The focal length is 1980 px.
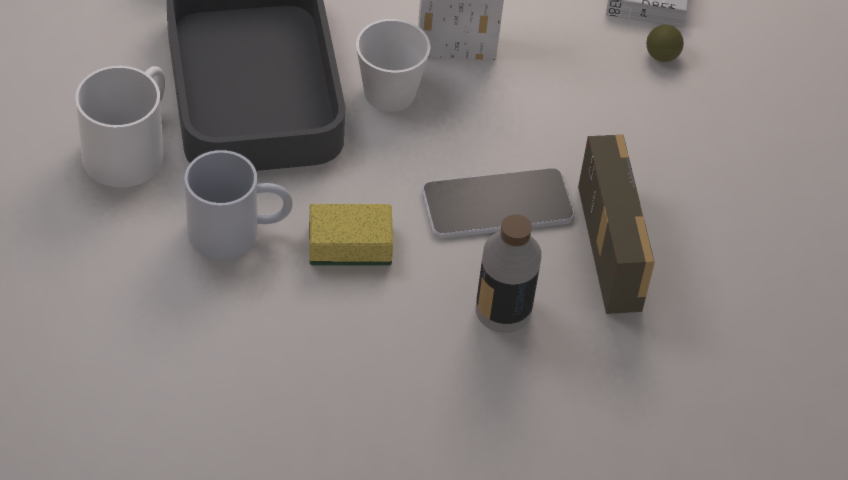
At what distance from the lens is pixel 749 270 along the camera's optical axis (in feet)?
6.865

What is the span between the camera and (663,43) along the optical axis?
224.5cm

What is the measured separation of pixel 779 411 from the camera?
198.2 centimetres

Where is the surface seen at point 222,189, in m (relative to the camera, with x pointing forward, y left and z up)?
(2.080, 0.212, 0.053)

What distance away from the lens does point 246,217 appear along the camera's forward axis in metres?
2.024

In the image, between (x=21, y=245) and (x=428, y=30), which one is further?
(x=428, y=30)

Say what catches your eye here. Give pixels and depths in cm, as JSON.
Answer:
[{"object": "phone", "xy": [496, 201], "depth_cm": 211.9}, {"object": "mug", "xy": [229, 219], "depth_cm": 201.0}]

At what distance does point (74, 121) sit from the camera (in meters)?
2.164

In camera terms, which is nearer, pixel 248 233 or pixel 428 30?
pixel 248 233

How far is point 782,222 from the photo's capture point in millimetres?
2137

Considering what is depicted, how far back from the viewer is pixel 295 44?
2.253m

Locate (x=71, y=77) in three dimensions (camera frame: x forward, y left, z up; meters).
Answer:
(2.204, 0.393, 0.181)

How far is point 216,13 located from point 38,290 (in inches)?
17.09

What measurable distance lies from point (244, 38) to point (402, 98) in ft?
0.681

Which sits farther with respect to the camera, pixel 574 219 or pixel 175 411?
pixel 574 219

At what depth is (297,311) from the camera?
2.022 metres

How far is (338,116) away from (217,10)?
250mm

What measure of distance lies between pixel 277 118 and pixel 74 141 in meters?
0.222
